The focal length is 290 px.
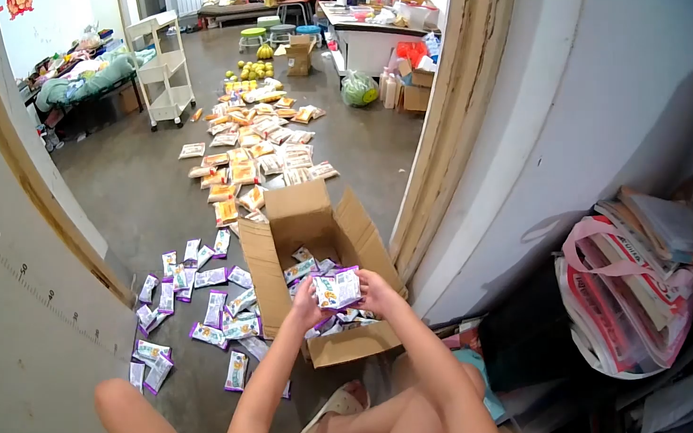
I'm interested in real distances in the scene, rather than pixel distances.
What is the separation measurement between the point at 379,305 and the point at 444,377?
0.202 m

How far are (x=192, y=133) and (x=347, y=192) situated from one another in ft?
3.666

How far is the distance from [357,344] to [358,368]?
265 millimetres

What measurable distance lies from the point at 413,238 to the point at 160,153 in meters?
1.392

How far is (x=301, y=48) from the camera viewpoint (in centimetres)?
187.8

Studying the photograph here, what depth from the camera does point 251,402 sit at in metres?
0.319

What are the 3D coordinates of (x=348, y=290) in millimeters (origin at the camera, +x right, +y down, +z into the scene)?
(5, 150, 584)

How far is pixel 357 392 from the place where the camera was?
65.7cm

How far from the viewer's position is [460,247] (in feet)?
1.366

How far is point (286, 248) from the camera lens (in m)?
0.914

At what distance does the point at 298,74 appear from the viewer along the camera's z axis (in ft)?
6.371

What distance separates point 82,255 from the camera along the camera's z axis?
1.658 ft

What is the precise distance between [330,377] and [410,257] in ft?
1.531

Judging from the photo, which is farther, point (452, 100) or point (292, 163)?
point (292, 163)

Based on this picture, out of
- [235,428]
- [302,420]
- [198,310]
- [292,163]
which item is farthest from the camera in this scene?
[292,163]

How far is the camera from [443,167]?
0.411 meters

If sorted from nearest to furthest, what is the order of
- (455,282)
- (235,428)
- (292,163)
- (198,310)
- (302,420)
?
(235,428) < (455,282) < (302,420) < (198,310) < (292,163)

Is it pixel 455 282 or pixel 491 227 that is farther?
pixel 455 282

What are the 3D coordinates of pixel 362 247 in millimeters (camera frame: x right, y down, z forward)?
(42, 79, 747)

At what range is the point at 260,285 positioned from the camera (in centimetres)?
60.7

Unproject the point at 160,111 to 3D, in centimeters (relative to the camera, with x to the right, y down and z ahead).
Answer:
(-106.3, -62.2, 136.4)

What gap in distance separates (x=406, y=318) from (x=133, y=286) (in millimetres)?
893

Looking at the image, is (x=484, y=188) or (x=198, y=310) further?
(x=198, y=310)
